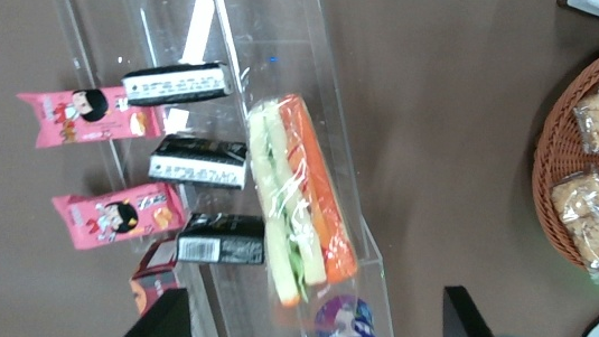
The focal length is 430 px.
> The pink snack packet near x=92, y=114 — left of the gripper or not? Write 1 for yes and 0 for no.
1
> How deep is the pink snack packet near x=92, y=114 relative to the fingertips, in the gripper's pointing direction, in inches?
Looks like 9.6 inches.
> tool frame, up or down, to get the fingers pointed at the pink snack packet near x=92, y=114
The gripper should go up.
